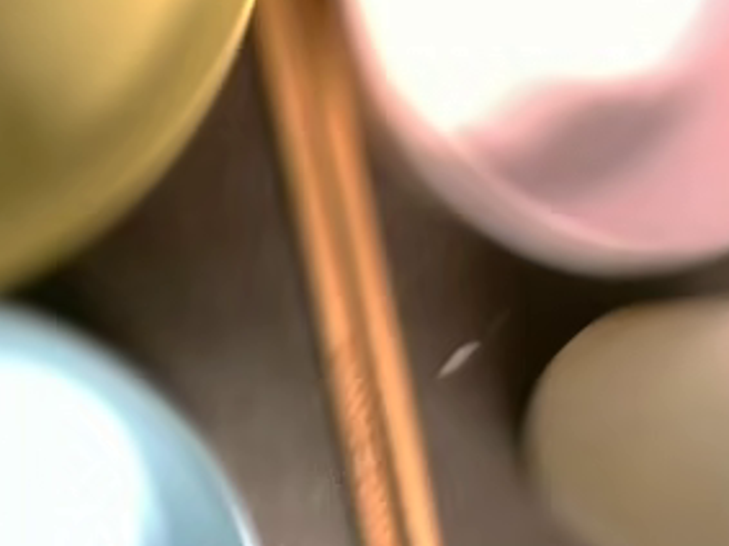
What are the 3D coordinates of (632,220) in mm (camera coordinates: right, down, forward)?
(54, -10, 184)

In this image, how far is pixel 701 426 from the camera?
0.484ft

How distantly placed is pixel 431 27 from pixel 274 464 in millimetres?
106

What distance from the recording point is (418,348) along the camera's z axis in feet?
0.652

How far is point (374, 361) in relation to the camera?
19.2 cm

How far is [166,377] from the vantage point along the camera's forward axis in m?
0.179

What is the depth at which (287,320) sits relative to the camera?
0.188 metres

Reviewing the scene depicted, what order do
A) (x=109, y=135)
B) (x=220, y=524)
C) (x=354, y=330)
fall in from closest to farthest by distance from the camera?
(x=220, y=524) → (x=109, y=135) → (x=354, y=330)

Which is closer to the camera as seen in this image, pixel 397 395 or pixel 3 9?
pixel 3 9

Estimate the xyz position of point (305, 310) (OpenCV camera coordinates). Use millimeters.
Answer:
(-14, 9, 190)

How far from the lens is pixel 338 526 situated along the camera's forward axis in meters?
0.193

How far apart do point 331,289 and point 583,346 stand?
0.199 ft

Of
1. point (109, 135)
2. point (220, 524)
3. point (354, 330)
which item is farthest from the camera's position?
point (354, 330)

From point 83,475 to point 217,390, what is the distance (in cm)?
3.5

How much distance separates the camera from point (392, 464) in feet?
0.636

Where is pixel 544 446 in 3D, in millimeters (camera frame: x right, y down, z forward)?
(41, 40, 199)

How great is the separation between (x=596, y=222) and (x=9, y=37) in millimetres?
127

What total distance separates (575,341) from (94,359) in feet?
0.392

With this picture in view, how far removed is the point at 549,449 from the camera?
0.647ft

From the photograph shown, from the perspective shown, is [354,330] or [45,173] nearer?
[45,173]

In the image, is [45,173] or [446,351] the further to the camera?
[446,351]

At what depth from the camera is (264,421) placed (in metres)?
0.187

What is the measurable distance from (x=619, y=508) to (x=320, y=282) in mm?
76
